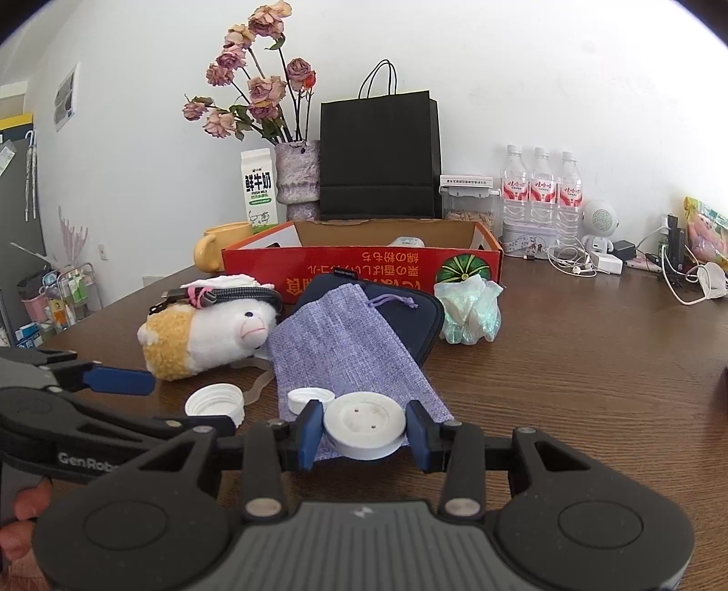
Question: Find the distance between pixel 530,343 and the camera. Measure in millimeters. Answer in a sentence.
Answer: The camera is 296 mm from pixel 530,343.

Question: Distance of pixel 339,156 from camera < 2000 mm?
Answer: Yes

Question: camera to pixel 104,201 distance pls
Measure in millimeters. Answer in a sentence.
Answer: The depth is 1189 mm.

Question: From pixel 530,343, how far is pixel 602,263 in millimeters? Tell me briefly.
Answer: Roughly 379 mm.

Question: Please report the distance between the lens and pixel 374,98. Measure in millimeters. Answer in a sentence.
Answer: It's 594 mm away.

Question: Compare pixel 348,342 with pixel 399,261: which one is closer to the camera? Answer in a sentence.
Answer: That would be pixel 348,342.

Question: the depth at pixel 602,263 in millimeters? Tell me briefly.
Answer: Somewhere near 508 mm.

